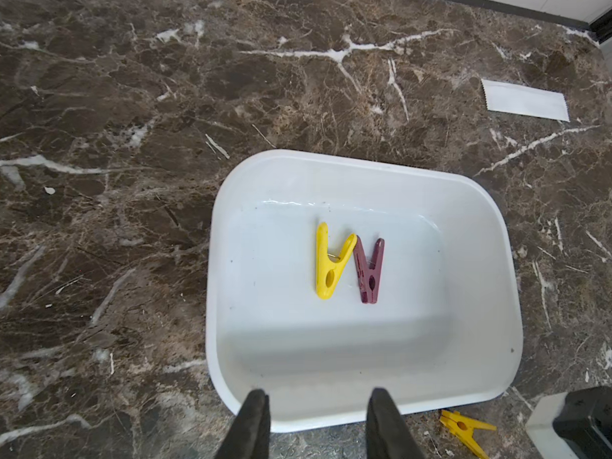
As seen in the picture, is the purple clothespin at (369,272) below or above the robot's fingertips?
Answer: above
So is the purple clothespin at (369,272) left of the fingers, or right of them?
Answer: right
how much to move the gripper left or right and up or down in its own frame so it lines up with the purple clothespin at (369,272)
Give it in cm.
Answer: right 4.6 cm, down 8.0 cm
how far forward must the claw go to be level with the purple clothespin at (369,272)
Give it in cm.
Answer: 17.5 cm
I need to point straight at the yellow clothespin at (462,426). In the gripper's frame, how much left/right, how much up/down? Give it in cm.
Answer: right 13.0 cm, down 19.9 cm
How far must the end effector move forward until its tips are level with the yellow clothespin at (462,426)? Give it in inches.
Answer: 4.9 in
